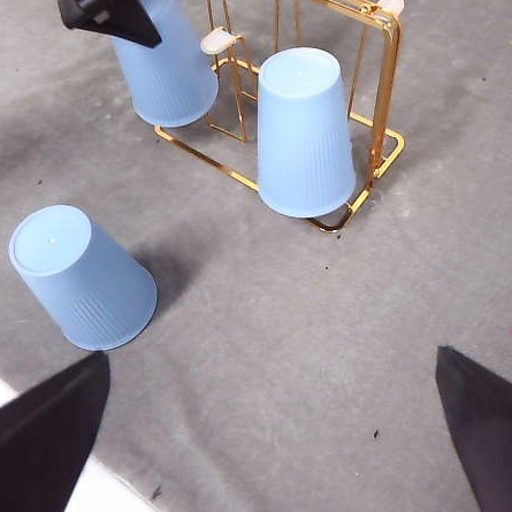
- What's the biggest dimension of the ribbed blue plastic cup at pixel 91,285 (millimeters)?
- Somewhere around 126 mm.
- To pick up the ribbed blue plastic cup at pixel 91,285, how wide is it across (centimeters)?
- 7.0 cm wide.
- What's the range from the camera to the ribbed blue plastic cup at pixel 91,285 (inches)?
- Approximately 14.2 in.
